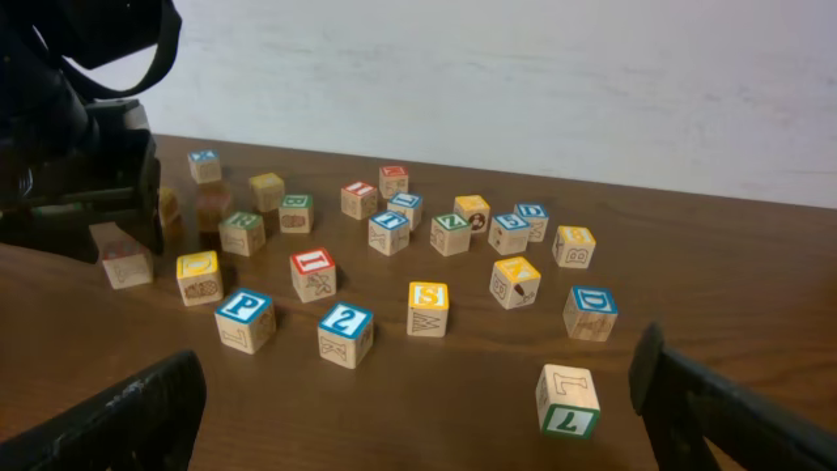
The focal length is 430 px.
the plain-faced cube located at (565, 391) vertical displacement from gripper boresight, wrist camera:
12 centimetres down
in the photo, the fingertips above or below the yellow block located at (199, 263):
Below
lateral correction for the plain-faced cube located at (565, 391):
Right
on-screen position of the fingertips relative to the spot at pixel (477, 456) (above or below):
Above
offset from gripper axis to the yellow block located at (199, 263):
18 centimetres left and 9 centimetres down
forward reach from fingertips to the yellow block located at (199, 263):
23 centimetres
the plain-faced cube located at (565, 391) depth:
26 centimetres
